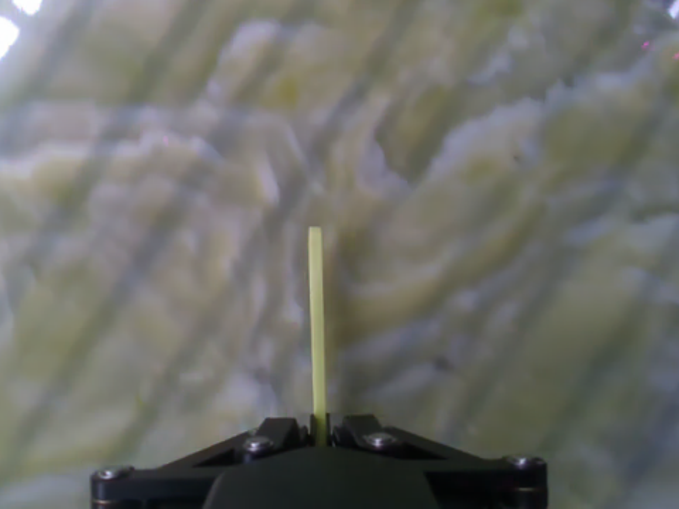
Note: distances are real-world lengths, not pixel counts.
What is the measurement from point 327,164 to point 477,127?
6.7 centimetres

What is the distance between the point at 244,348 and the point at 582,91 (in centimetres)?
18.5

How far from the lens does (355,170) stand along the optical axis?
0.913 feet

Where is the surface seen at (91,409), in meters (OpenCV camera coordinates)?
(-0.107, 0.067, 0.276)

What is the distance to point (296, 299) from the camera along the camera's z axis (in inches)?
10.96

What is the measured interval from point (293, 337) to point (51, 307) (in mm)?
104

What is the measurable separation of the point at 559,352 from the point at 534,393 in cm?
2.1

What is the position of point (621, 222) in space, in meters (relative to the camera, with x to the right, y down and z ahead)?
(0.124, -0.014, 0.284)

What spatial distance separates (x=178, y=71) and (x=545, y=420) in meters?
0.221

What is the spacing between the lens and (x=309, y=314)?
0.279 metres

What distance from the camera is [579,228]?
28.3 centimetres

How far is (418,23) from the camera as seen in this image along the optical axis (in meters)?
0.277

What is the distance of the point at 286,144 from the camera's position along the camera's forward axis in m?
0.277

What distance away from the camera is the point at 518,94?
0.918ft

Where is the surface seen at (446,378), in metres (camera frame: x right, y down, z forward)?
(0.047, 0.054, 0.283)

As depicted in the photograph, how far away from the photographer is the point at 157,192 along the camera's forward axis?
275 millimetres

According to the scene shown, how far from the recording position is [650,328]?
28.6cm
